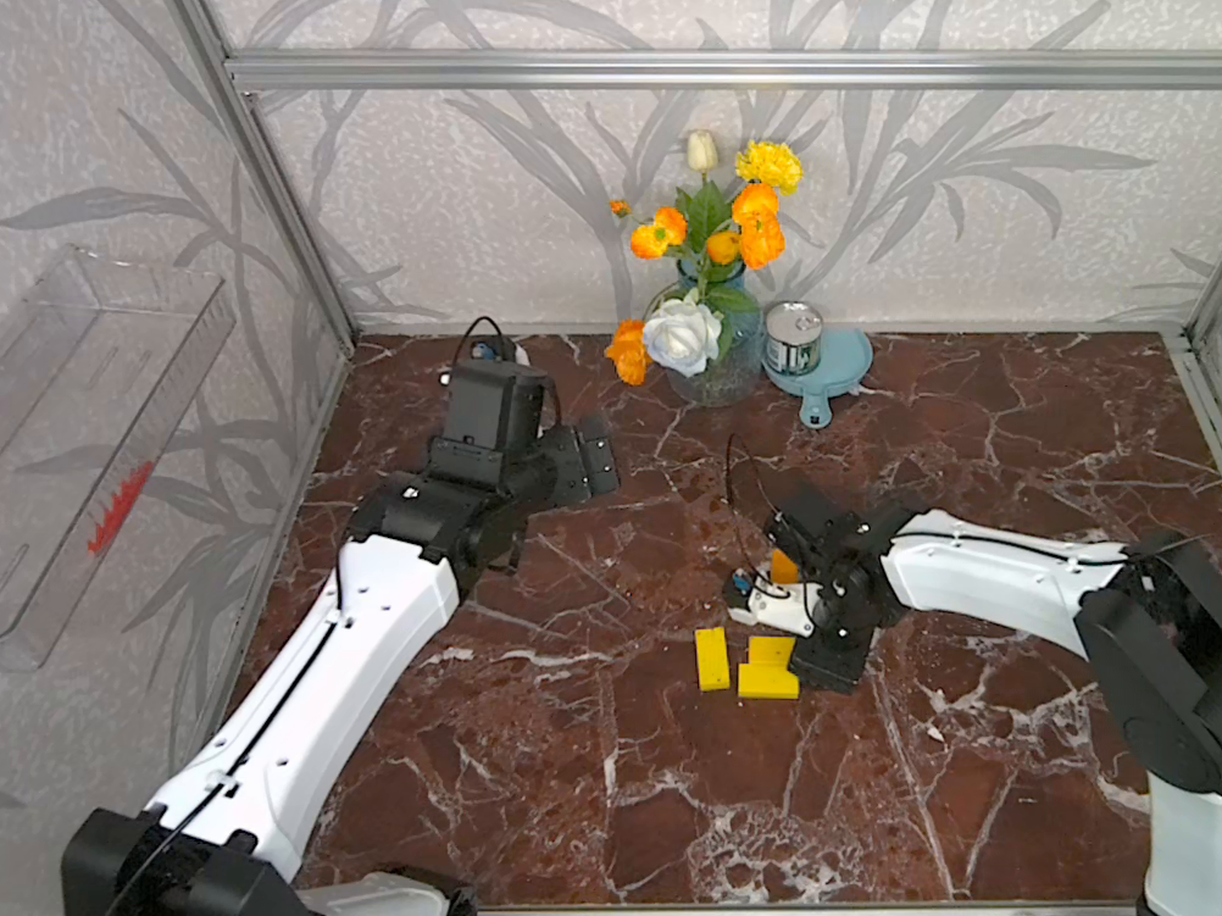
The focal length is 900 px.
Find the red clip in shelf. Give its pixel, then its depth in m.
(122, 504), 0.670 m
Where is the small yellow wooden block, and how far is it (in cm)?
(711, 643), 93.3 cm
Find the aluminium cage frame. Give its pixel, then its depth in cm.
(261, 72), 95.1 cm
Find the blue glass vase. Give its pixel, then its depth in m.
(709, 286), 1.009 m
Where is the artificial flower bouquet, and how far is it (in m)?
(732, 218), 0.786 m
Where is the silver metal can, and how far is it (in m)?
(793, 325), 1.163 m
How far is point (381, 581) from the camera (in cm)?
51.2
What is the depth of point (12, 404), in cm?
70.9
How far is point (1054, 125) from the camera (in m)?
1.04
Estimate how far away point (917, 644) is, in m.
0.94
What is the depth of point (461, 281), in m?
1.21
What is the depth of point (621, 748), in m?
0.88
